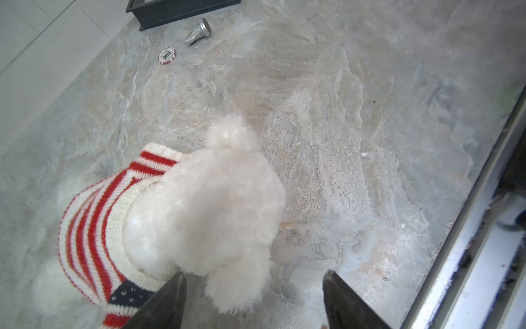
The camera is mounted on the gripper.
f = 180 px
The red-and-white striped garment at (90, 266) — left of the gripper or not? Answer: yes
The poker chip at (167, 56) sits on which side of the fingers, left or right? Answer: left
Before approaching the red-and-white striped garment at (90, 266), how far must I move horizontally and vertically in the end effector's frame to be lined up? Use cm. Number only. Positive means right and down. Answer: (-13.5, 4.5)
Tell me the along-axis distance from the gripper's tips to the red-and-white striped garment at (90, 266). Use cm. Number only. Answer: 4.5
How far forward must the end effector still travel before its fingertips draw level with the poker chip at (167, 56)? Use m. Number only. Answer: 0.374
